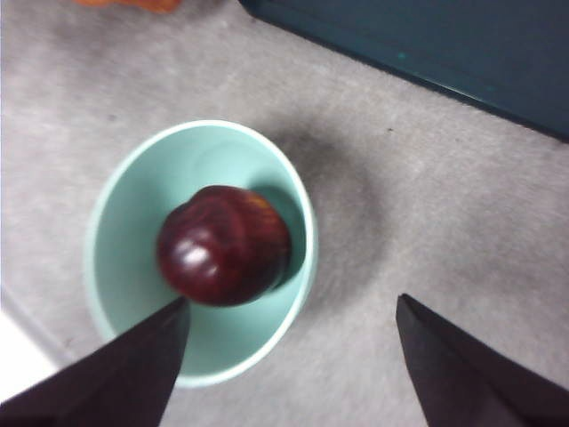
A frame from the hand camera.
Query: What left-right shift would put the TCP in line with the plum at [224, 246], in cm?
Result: Left 3.0 cm
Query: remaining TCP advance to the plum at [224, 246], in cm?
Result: Approximately 5.0 cm
